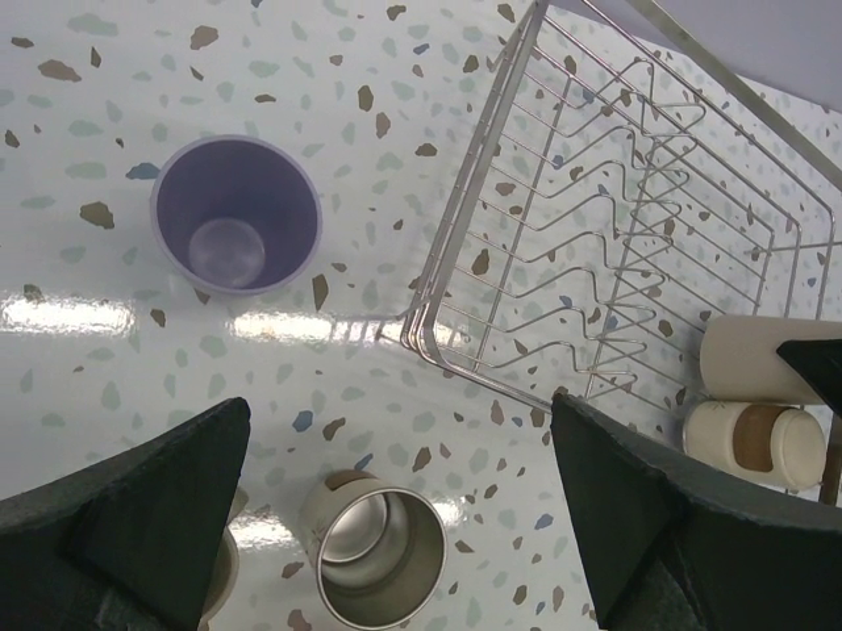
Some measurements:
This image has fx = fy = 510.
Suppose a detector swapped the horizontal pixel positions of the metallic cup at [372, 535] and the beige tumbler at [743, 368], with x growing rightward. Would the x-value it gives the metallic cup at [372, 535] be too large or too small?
too large

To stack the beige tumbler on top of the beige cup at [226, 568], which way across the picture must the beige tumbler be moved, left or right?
left

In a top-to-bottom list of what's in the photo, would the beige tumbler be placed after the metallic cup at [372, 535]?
no

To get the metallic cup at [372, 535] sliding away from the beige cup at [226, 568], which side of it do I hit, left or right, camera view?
left

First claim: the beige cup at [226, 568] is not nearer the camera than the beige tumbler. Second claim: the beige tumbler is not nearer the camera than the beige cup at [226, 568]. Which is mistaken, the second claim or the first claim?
the first claim

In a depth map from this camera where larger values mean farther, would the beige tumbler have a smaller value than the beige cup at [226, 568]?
no

